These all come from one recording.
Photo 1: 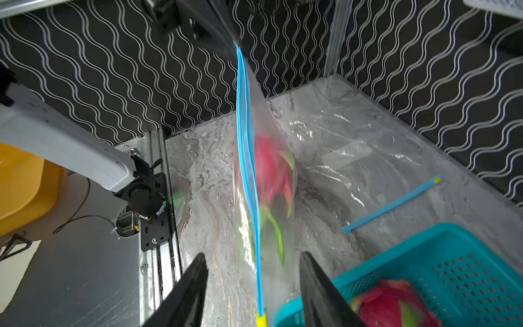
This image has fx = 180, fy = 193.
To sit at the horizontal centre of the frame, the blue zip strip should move left.
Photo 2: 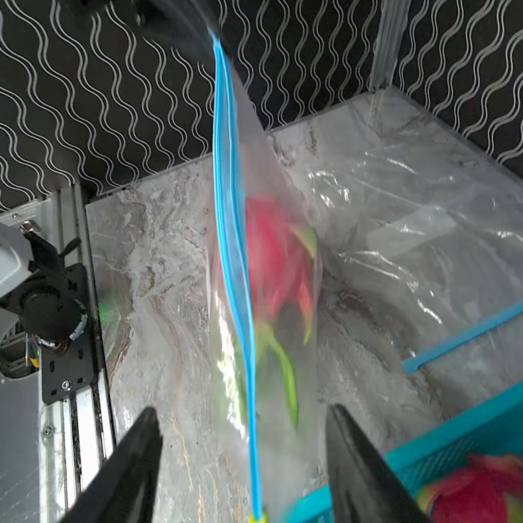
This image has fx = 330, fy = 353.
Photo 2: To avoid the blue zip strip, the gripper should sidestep left.
